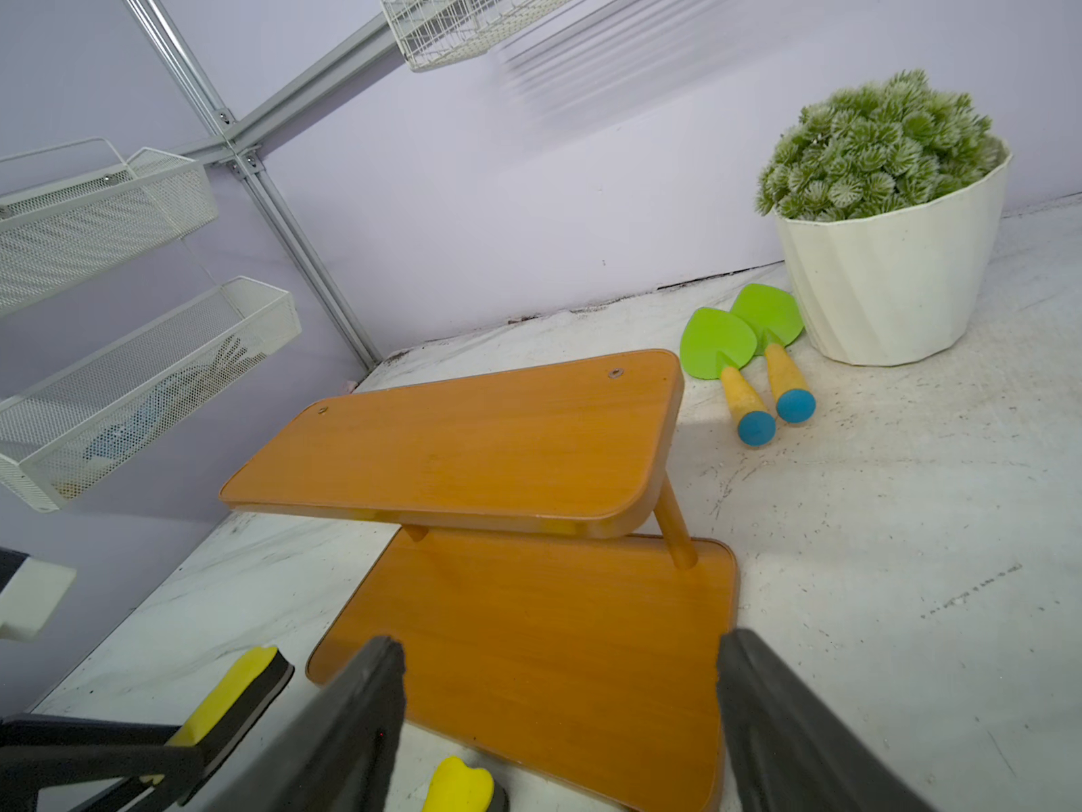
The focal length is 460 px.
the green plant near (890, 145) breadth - 8.6 cm
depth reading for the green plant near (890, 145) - 28.6 cm
